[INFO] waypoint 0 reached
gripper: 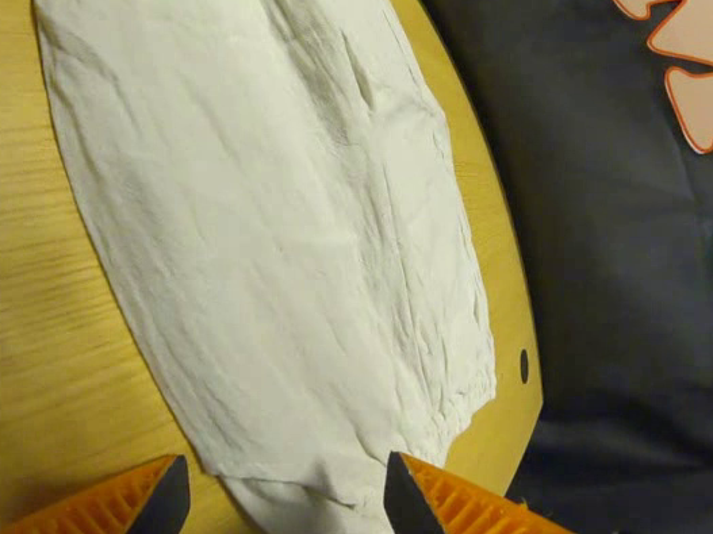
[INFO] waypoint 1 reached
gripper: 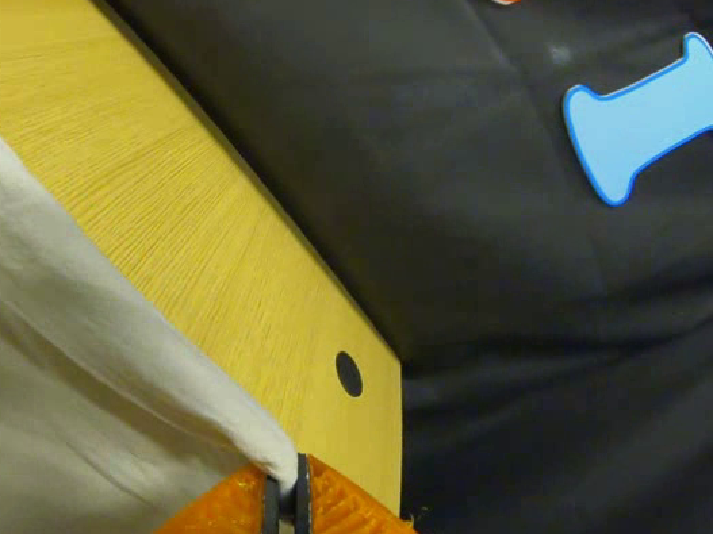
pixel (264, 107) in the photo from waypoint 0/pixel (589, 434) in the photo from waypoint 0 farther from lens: Pixel (589, 434) in the photo from waypoint 0.
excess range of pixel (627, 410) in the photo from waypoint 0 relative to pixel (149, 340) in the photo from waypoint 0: 53.0cm.
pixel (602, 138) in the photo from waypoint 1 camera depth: 39.9cm.
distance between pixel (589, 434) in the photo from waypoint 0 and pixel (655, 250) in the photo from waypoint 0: 42.9cm.
